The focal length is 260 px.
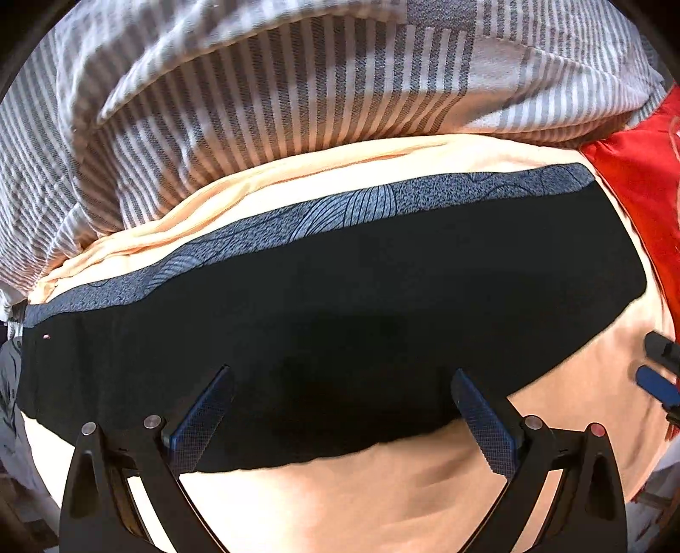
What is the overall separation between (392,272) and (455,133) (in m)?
0.160

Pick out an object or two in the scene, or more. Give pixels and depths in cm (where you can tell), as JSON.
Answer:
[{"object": "grey-and-white striped duvet", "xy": [255, 94], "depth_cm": 13.1}, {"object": "red embroidered cloth", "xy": [638, 179]}, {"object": "peach-coloured bedsheet", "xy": [382, 501], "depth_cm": 12.1}, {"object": "black fabric pants", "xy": [332, 306], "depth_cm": 15.1}]

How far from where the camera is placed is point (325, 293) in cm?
15.3

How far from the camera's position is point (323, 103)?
0.501ft

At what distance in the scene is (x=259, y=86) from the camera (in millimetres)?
127

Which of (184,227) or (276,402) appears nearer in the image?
(276,402)

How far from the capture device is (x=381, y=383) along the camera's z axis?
137 millimetres

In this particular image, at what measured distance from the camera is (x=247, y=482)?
0.127m

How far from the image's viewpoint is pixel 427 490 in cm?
12.0

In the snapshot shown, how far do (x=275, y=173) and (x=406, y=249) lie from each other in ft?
0.414

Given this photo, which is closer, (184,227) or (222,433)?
(222,433)

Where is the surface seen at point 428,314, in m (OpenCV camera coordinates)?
(0.049, 0.014, 0.145)

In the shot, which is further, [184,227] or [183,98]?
[184,227]

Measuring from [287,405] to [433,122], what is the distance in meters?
0.243

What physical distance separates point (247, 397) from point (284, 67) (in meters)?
0.205

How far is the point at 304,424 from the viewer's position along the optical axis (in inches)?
5.27

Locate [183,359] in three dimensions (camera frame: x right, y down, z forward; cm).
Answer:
(-10.7, 4.7, 14.9)

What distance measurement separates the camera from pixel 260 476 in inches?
5.05
